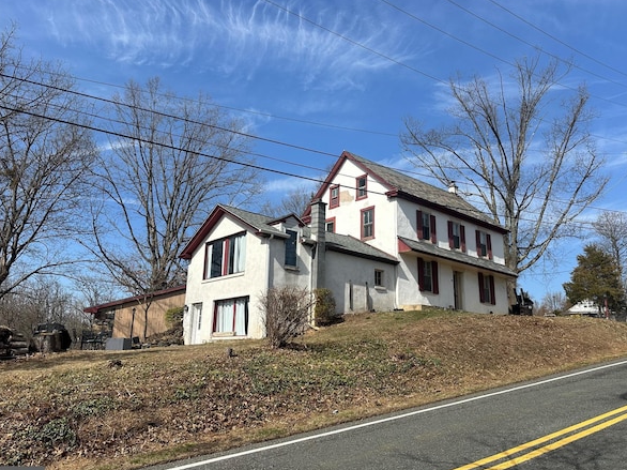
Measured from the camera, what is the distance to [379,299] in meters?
23.8

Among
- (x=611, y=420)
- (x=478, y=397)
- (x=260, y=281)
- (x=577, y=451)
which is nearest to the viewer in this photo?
(x=577, y=451)

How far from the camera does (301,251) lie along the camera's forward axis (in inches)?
831

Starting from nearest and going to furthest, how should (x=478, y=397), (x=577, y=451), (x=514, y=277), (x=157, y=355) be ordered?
(x=577, y=451)
(x=478, y=397)
(x=157, y=355)
(x=514, y=277)

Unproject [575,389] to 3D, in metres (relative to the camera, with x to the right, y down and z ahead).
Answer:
(5.66, 3.34, 10.16)

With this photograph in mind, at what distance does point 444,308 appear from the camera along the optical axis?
2558 centimetres

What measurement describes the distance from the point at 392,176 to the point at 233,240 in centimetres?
1180

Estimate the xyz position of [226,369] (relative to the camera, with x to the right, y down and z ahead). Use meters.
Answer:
(-2.16, 3.33, 11.42)

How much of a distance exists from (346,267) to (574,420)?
51.0 ft

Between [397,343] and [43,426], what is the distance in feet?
35.0

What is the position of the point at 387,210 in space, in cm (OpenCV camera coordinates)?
(416, -137, 2610)

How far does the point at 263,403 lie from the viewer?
9990mm

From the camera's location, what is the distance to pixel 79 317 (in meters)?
46.7

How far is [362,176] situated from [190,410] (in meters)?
20.8

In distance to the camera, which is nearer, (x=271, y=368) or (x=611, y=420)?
(x=611, y=420)

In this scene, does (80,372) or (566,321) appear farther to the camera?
(566,321)

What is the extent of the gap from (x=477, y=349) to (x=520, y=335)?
3296 millimetres

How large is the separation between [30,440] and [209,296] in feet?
50.4

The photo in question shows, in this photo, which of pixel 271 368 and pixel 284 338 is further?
pixel 284 338

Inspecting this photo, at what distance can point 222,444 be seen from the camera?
760cm

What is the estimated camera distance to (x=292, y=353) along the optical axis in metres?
13.6

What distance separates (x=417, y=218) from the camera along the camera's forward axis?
2696 centimetres

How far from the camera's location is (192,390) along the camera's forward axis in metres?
9.94
